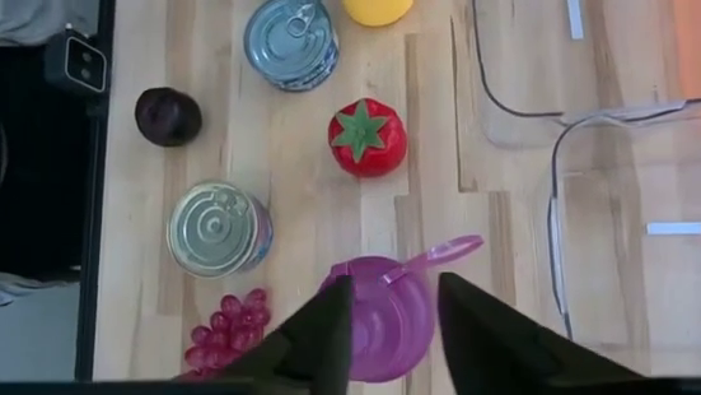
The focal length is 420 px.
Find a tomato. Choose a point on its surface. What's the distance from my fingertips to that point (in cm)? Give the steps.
Where the fingertips would meet: at (405, 296), depth ~ 10.9 cm
Tomato: at (364, 133), depth ~ 32.3 cm
Ahead = object depth - fingertip depth = 32.3 - 10.9 = 21.4 cm
Right of the fingertips ~ -1.1 cm
Down from the fingertips ~ -9.1 cm
Total distance = sqrt(ahead**2 + right**2 + down**2) = sqrt(21.4**2 + (-1.1)**2 + (-9.1)**2) = 23.3 cm
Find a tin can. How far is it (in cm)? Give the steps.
Pixel: (220, 227)
Edges: (174, 210), (264, 255)
Apparent size = sqrt((264 - 174)**2 + (255 - 210)**2) = 101 px
True size ~ 8.8 cm
Distance from the camera = focal length * true size / apparent size = 420 * 8.8 / 101 = 36.6 cm
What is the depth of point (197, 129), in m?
0.399
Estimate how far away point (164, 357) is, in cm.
39.7
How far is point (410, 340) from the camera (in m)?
0.212
